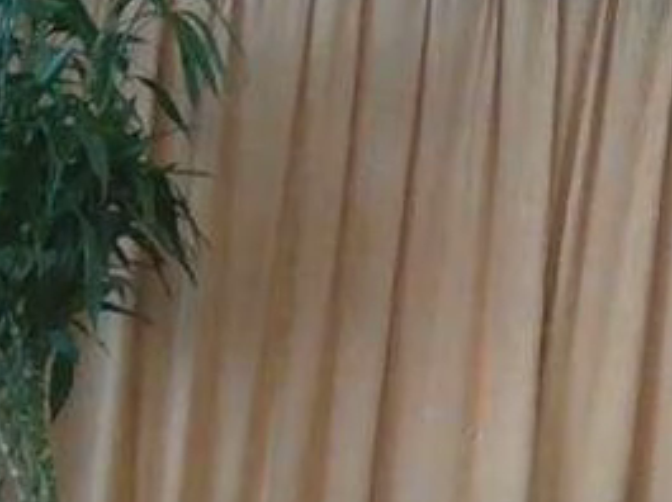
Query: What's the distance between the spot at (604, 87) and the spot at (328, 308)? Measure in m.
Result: approx. 0.954 m
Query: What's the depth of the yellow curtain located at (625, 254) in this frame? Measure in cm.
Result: approx. 258.5 cm
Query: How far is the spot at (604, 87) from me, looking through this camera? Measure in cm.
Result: approx. 268.0 cm
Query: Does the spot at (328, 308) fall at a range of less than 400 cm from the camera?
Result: yes
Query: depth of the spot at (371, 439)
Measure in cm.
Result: approx. 258.6 cm
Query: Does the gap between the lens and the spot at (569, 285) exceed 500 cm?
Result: no
